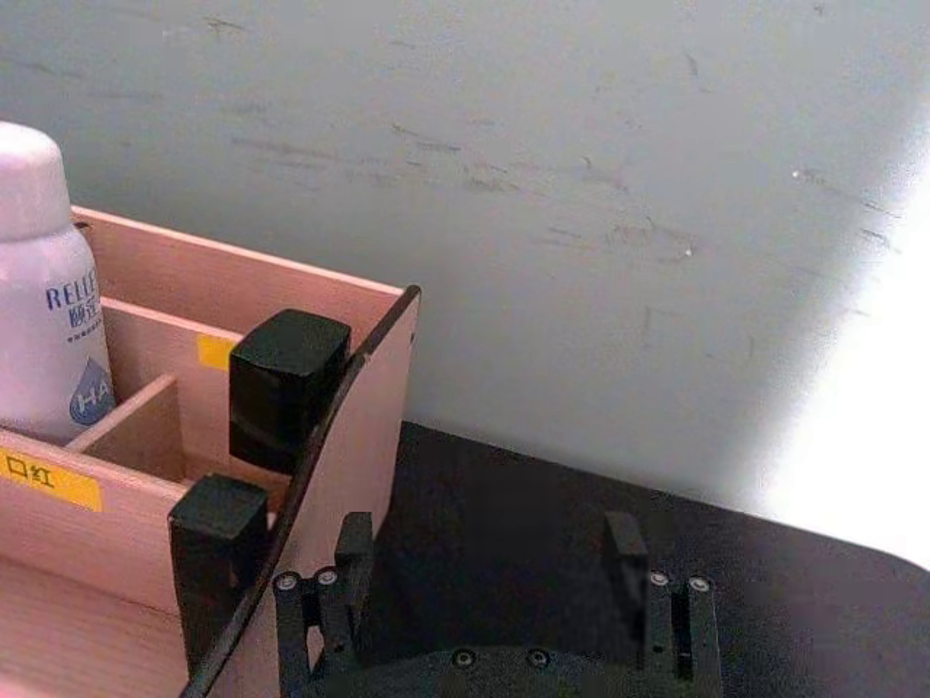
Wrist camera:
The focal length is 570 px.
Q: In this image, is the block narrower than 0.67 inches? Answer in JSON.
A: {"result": false}
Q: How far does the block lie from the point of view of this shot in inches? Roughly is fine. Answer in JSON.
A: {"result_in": 7}
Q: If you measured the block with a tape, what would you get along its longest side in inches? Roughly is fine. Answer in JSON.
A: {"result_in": 2}
